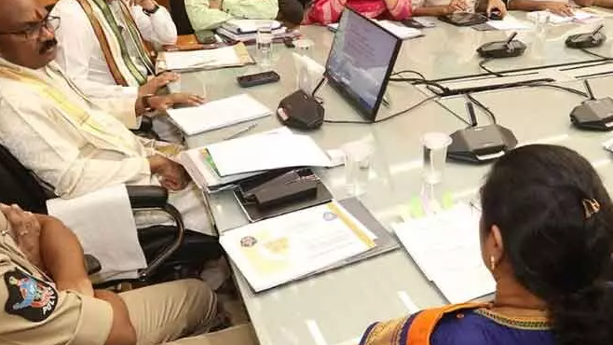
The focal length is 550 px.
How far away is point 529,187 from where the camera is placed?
0.71m

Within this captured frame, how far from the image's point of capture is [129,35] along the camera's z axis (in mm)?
2507

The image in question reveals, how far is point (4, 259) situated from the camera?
1.03 m

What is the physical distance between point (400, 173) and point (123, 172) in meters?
0.81

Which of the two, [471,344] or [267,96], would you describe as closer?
[471,344]

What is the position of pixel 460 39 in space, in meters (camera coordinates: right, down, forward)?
(0.80, -0.69, 2.73)

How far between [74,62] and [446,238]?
5.72ft

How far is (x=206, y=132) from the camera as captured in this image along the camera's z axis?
1.79m

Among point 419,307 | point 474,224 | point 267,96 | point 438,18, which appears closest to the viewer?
point 419,307

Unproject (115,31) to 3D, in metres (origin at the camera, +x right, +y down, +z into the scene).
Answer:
(-0.79, -0.60, 2.43)

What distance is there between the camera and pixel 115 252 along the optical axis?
1575 millimetres

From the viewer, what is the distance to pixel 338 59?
204 centimetres

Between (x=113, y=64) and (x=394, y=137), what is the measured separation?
4.29 feet

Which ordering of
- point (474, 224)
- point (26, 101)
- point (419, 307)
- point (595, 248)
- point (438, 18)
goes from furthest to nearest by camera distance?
point (438, 18) > point (26, 101) > point (474, 224) > point (419, 307) > point (595, 248)

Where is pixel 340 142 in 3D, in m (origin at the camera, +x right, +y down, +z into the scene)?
(0.11, -0.09, 1.69)

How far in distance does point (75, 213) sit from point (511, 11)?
9.29ft

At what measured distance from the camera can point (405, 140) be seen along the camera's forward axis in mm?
1691

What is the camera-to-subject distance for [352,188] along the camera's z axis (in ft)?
4.71

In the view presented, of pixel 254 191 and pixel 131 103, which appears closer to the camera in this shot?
pixel 254 191

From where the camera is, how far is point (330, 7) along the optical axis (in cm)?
293

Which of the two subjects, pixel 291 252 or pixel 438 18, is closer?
pixel 291 252

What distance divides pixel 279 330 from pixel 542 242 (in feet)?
1.75

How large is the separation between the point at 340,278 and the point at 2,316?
22.9 inches
